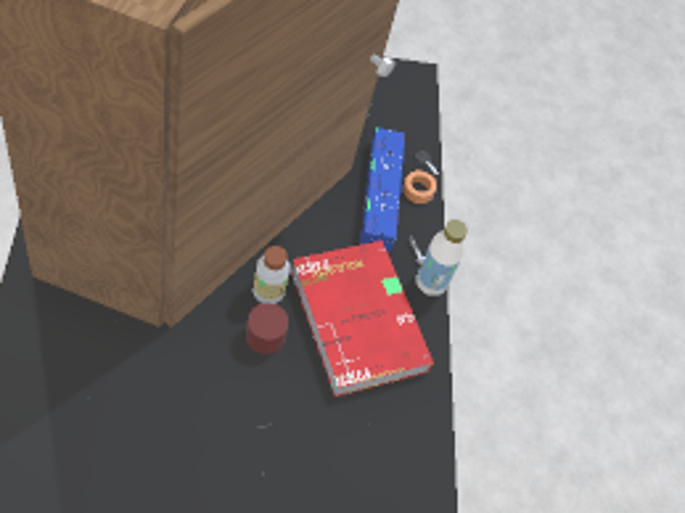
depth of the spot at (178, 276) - 116 centimeters
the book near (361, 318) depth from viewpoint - 128 centimeters
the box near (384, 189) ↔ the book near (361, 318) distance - 22 centimeters
